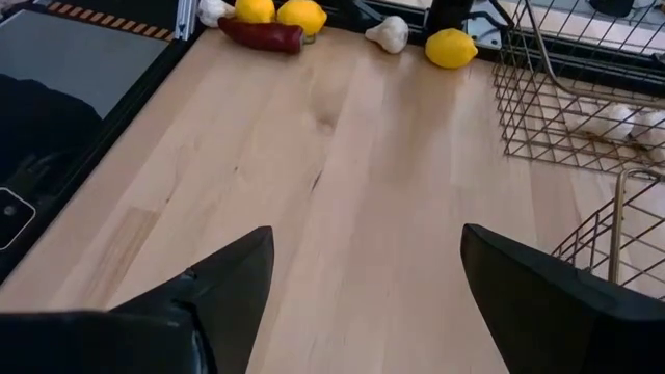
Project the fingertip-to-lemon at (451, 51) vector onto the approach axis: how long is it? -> Approx. 41.0cm
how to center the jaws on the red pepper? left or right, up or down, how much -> Left 10.2cm, up 8.8cm
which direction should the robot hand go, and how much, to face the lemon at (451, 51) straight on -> Right 15.7cm, up 6.9cm
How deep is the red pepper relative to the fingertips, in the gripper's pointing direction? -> Approx. 41.6cm
